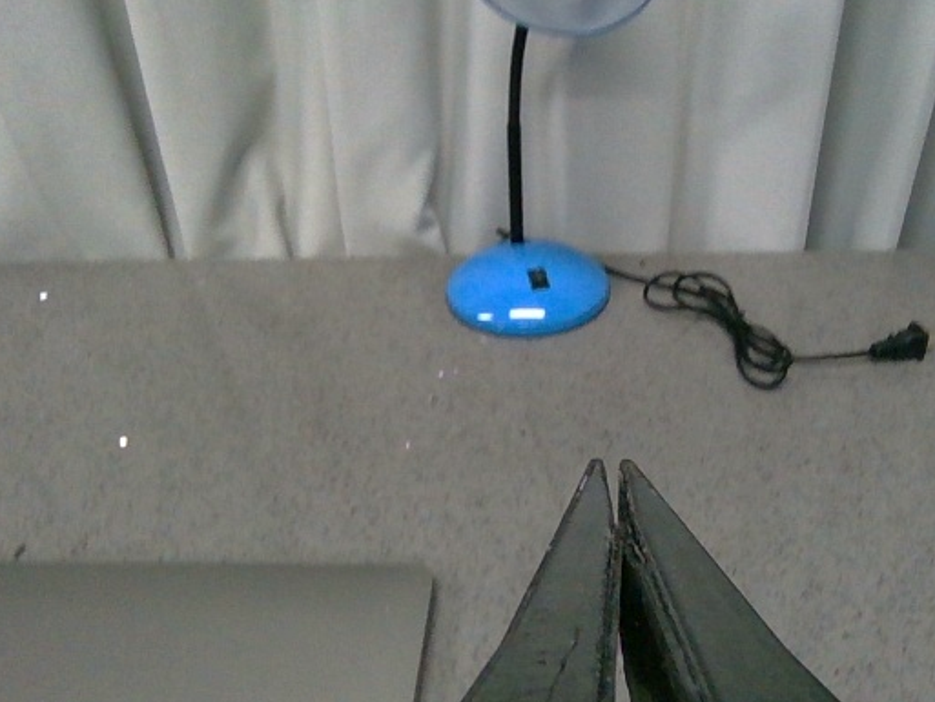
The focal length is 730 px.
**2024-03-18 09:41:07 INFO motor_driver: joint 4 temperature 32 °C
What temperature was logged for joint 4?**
The log gives joint 4's temperature as 32 °C.

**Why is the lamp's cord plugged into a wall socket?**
It isn't plugged in; the plug is lying loose on the surface.

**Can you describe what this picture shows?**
A desk lamp with a coiled power cord stands on a speckled surface in front of pale curtains, with a flat grey object at the lower left and dark gripper fingers at the bottom.

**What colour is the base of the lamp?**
Bright blue

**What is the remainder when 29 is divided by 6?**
The remainder is 5.

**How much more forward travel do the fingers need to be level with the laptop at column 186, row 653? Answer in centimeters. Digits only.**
14.0

